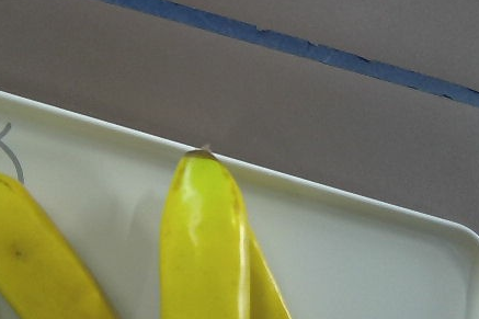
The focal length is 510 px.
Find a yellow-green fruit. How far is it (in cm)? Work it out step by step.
Position in the image: (204, 248)
Edge pixels: (160, 260), (248, 260)
Size in the image = 248 - 160 = 88 px
Actual size ≈ 3.2 cm
Distance from the camera = focal length * actual size / size in the image = 510 * 3.2 / 88 = 18.5 cm
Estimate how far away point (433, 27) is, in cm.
29.7
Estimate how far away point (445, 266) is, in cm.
27.3
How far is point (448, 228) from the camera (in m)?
0.27
